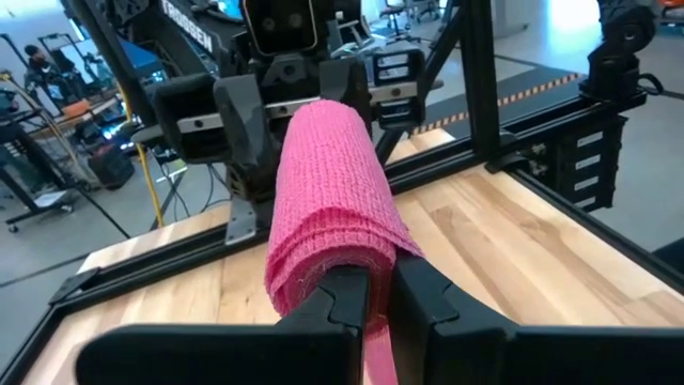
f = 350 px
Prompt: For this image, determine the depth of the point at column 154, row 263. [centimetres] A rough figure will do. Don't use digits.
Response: fifty-eight centimetres

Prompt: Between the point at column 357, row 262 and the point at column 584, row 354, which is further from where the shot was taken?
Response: the point at column 357, row 262

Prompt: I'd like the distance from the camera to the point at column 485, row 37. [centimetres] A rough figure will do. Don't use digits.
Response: forty-seven centimetres

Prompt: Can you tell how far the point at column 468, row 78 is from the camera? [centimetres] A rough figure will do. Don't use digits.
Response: fifty centimetres

